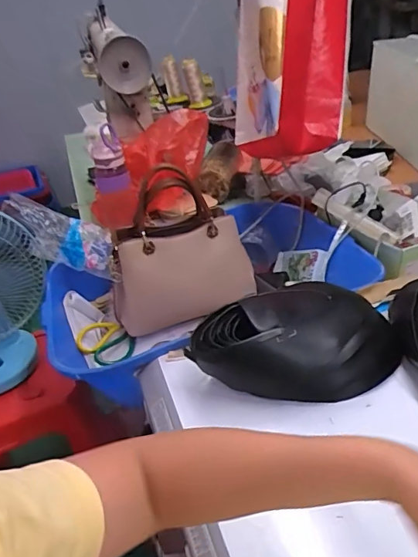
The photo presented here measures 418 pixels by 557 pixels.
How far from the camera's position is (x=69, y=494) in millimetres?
313

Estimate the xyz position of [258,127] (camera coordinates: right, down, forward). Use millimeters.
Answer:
(111, -337, 1076)

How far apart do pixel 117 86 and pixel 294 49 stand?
459 mm

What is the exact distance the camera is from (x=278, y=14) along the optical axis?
0.860 metres

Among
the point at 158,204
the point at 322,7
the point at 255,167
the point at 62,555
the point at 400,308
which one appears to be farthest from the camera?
the point at 255,167

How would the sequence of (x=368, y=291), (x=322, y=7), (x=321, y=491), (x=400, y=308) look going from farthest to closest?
(x=322, y=7)
(x=368, y=291)
(x=400, y=308)
(x=321, y=491)

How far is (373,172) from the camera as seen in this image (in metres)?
1.423

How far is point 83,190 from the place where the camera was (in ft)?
5.688

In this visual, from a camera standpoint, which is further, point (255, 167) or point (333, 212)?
point (255, 167)

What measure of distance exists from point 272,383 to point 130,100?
820 mm

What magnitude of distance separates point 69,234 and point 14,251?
12.5cm

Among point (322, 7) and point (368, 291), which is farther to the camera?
point (322, 7)

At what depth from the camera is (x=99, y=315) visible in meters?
1.012

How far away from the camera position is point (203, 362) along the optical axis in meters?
0.637

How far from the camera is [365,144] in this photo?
153.8cm

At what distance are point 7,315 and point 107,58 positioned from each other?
2.054ft

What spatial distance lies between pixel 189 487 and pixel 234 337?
0.291m

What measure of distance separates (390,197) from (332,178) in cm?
19.6

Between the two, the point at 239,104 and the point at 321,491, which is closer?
the point at 321,491

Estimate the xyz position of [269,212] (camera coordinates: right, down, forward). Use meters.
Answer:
(0.145, -0.158, 1.148)

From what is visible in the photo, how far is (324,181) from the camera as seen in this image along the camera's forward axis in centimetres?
125.2

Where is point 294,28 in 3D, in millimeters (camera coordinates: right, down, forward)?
(157, -457, 888)

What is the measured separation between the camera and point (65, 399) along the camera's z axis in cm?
111.9
